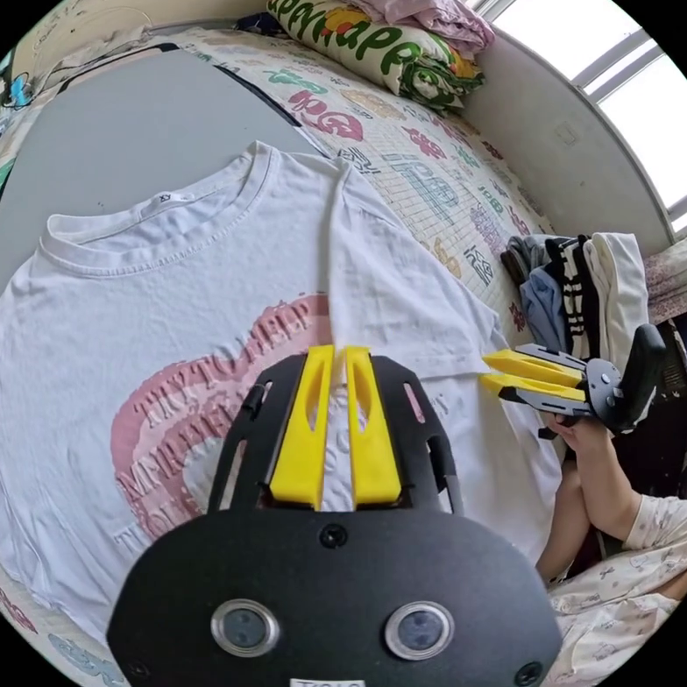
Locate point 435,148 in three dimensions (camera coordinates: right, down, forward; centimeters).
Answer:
(33.8, -71.4, 70.1)

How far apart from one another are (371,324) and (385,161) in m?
0.461

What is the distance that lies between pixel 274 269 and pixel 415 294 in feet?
0.689

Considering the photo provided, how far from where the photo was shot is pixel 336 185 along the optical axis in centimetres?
37.0

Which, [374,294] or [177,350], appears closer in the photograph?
[177,350]

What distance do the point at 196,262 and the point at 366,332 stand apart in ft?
0.740

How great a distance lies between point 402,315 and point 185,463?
0.321m

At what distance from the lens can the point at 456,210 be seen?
1.839 ft

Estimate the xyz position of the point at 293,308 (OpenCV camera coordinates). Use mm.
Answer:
(-59, -40, 281)

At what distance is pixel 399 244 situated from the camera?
385 mm

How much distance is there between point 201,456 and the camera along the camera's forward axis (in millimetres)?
203

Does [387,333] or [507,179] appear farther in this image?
[507,179]

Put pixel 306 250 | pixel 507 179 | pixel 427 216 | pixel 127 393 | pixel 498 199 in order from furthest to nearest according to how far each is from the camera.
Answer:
pixel 507 179 → pixel 498 199 → pixel 427 216 → pixel 306 250 → pixel 127 393

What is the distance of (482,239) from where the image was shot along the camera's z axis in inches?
22.41

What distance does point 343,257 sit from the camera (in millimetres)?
331

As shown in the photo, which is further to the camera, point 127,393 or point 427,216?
point 427,216

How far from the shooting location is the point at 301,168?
1.155 ft

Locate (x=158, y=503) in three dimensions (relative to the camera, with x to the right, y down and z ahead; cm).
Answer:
(-18.4, 15.9, 17.1)

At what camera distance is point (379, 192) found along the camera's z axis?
436 mm

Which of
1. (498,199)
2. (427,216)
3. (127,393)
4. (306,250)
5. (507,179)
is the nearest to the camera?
(127,393)

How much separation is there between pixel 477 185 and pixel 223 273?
3.130 ft

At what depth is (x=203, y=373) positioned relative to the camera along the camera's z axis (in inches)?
8.87

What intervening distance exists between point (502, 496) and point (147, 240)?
669mm
